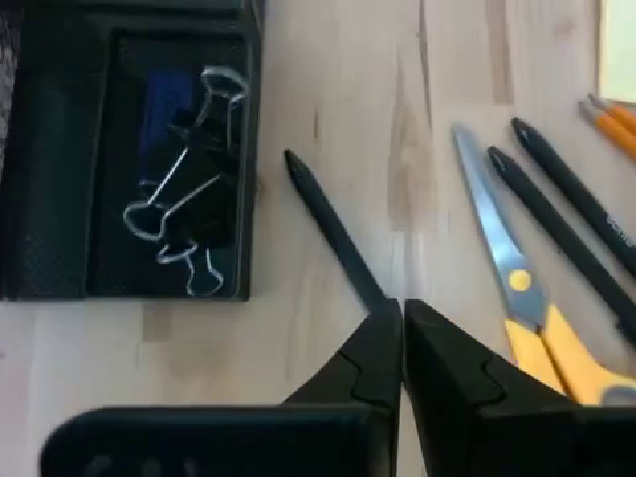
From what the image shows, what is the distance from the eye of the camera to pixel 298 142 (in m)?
0.20

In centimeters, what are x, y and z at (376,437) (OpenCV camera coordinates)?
(0.5, 1.7, 3.6)

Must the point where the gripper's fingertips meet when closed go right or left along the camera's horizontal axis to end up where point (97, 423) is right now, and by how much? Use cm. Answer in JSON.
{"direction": "left", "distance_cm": 4.0}

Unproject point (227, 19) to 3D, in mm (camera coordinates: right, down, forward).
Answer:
(-37, -91, 182)

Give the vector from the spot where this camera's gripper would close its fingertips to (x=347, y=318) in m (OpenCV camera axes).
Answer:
(-0.008, 0.016, 0.084)

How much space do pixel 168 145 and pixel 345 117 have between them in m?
0.08

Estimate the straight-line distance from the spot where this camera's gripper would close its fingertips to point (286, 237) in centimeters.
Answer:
9.9

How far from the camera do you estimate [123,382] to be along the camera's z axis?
18.9 centimetres

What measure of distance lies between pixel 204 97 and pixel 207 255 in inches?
2.71

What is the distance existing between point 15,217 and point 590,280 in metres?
0.26

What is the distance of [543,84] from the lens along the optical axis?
208mm

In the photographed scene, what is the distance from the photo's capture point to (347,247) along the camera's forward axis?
0.20 metres

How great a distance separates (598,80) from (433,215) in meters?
0.12

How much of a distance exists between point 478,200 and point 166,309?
0.493ft

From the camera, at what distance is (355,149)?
0.670 feet

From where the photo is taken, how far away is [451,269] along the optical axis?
19.5 centimetres

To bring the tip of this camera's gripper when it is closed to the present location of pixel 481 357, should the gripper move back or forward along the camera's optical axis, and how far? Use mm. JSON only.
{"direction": "back", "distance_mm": 37}

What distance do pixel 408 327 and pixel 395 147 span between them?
133mm

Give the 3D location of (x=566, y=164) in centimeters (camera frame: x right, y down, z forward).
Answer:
(12.1, -3.6, 19.6)

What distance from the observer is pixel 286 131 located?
0.21 m

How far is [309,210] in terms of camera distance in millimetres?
200

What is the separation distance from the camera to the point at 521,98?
0.21 metres
